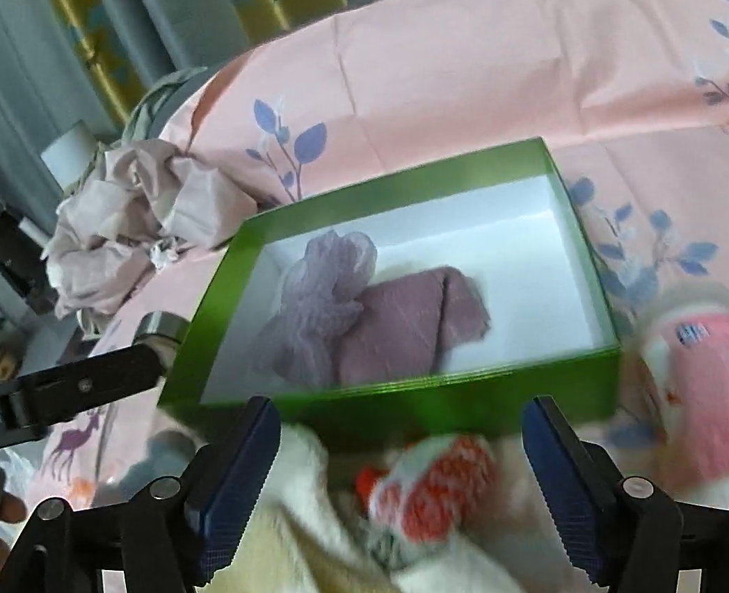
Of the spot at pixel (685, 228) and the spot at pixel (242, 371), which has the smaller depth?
the spot at pixel (685, 228)
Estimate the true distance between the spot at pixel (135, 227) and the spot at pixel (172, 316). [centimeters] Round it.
~25 cm
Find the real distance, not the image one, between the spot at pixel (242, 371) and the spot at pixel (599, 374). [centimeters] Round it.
~26 cm
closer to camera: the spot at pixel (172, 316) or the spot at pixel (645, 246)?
the spot at pixel (645, 246)
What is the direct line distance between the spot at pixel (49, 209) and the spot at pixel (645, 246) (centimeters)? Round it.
~170 cm
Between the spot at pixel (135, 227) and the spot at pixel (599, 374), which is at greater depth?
the spot at pixel (135, 227)
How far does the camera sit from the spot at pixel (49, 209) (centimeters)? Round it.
~124 cm
